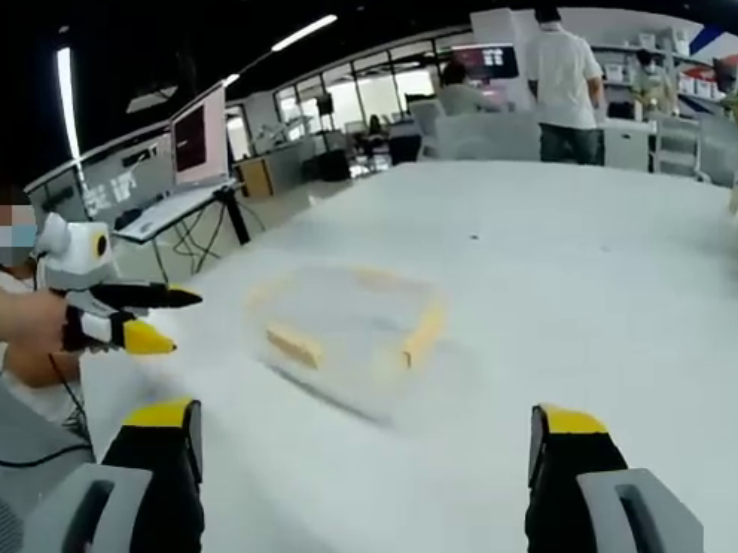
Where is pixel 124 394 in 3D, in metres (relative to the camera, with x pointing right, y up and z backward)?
(-0.325, -0.162, -0.305)

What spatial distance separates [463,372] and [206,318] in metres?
0.38

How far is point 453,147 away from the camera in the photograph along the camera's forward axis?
1.31 metres

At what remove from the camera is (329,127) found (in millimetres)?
5139

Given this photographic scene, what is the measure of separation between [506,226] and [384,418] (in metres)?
0.40

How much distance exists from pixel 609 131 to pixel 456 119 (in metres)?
1.97

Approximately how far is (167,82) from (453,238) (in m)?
5.62

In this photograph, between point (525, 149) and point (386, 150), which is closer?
point (525, 149)

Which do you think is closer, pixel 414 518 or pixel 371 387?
pixel 414 518

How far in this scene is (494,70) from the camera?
2.66 metres

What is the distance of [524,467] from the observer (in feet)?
0.56

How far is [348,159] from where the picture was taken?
193.09 inches

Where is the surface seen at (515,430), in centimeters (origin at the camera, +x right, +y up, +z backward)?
(11.2, -11.7, -20.1)

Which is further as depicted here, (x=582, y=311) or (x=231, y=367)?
(x=231, y=367)

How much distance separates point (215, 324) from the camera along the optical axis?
1.376ft

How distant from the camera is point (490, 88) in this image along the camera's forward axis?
277.7 cm

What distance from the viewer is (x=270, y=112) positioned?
5316 mm

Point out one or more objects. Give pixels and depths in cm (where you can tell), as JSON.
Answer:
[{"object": "container", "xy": [347, 324], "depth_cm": 36.4}, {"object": "person", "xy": [12, 295]}]
